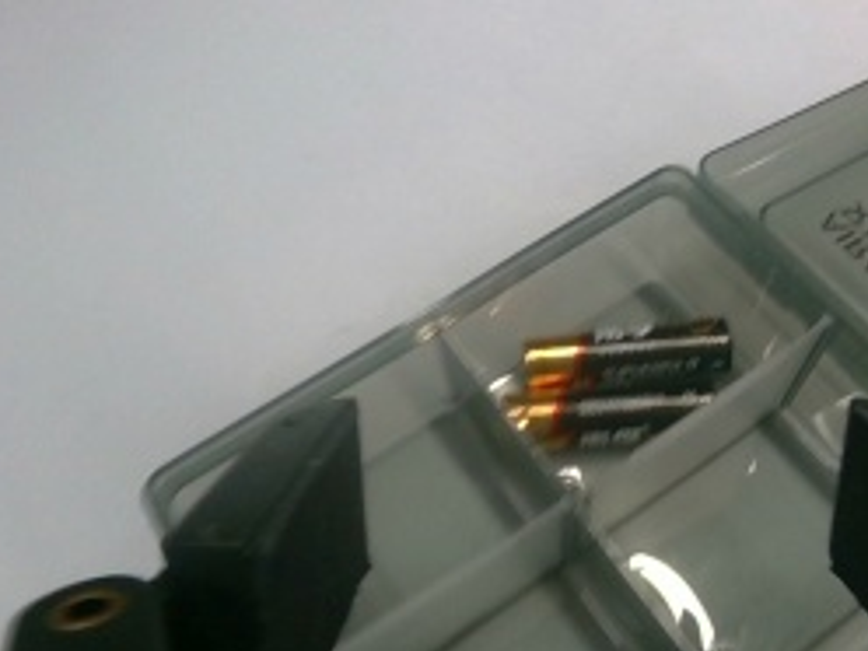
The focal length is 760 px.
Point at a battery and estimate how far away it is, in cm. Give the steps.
Position in the image: (659, 358)
Edge pixels: (527, 371), (729, 350)
Size in the image = √((729 − 527)² + (371 − 350)²) = 203 px
True size ≈ 4.8 cm
Depth = focal length × true size / size in the image = 760 × 4.8 / 203 = 18.0 cm
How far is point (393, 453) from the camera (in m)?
0.186
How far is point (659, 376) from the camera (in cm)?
18.1
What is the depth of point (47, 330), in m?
0.204
